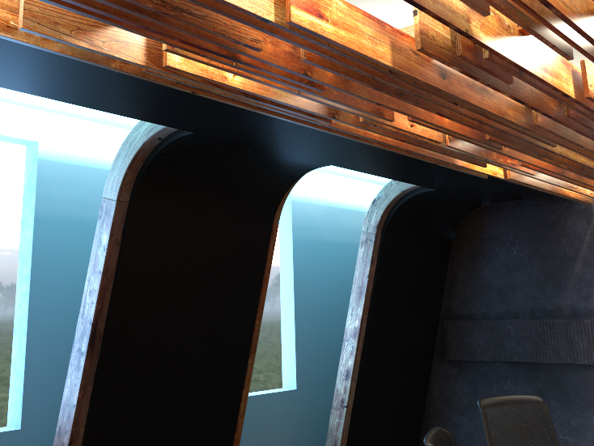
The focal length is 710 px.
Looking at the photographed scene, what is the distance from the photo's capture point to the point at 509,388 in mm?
8225

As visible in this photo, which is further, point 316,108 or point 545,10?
point 316,108

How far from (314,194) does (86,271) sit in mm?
3397

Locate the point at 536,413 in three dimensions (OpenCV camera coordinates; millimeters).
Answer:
(1791, 1403, 5628)

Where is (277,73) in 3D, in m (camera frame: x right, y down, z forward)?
(-0.09, -0.67, 3.12)

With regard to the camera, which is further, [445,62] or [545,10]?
[445,62]

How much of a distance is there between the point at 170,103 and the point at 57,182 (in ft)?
7.79

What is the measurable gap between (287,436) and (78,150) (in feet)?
12.6

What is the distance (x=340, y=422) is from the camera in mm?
7602

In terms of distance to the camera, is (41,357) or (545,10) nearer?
(545,10)

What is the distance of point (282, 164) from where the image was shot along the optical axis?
5.67 m

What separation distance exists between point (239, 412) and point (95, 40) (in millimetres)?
4204

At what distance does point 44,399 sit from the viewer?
5.70m

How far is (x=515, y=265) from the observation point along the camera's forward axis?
8254 mm

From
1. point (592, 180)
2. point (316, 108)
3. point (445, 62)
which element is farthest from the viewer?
point (592, 180)

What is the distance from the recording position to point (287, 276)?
8298 mm

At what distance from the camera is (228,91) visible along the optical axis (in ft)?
11.0

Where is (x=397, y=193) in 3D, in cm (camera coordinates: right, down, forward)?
(103, -31, 735)

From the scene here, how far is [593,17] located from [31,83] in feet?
8.75

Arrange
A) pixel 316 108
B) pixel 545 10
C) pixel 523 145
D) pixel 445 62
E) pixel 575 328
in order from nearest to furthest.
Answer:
pixel 545 10 → pixel 445 62 → pixel 316 108 → pixel 523 145 → pixel 575 328

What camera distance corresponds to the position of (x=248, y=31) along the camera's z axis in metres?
2.78

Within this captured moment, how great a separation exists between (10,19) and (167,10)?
68cm

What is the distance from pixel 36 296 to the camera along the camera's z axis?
570cm
